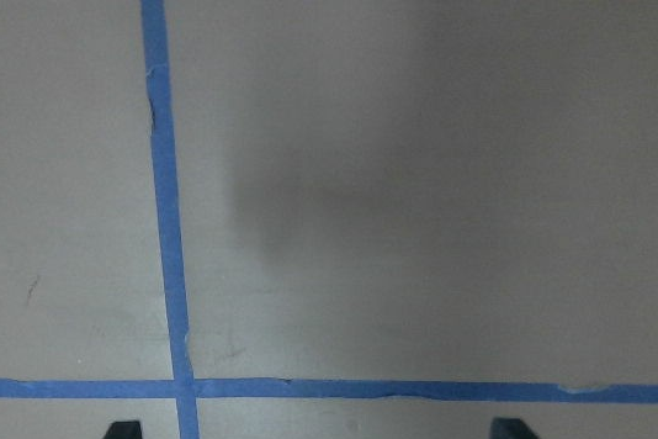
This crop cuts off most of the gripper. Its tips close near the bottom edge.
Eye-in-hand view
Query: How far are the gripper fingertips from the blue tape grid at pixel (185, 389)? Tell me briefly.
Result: Close to 136 millimetres.
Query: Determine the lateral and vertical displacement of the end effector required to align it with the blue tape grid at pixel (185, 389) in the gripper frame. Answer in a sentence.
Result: The gripper should go 58 millimetres to the left and 33 millimetres down.
